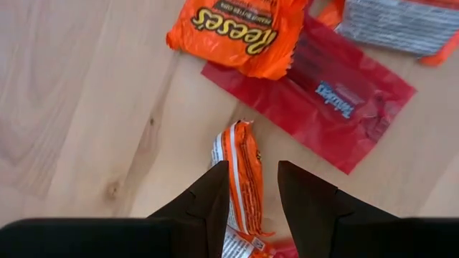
Prompt: Copying the photo's arrangement of the small orange candy @ (240, 155) and the flat red packet @ (330, 100) onto a shelf, which side would the flat red packet @ (330, 100) occupy, right or left?
[A] left [B] right
Response: B

Prompt: After a horizontal flip of the picture, would the flat red packet @ (330, 100) sit further to the left or right than the small orange candy @ (240, 155)?
[A] left [B] right
Response: A

